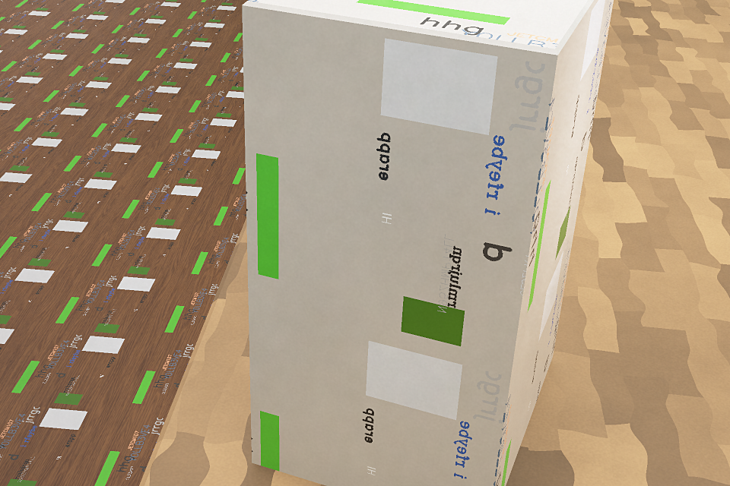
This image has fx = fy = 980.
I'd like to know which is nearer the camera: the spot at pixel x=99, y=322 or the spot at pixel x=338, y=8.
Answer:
The spot at pixel x=338, y=8.
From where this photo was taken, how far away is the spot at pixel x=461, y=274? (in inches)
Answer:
8.1 in.
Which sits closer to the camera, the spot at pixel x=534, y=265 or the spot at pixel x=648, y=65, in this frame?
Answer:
The spot at pixel x=534, y=265.
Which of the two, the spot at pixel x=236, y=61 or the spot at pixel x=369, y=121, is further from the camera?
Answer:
The spot at pixel x=236, y=61.
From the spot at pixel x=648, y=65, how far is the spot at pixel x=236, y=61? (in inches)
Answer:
111.8 in.
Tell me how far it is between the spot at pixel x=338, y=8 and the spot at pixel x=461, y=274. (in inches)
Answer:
2.4 in.
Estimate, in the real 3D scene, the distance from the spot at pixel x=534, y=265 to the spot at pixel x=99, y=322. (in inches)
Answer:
71.9 in.
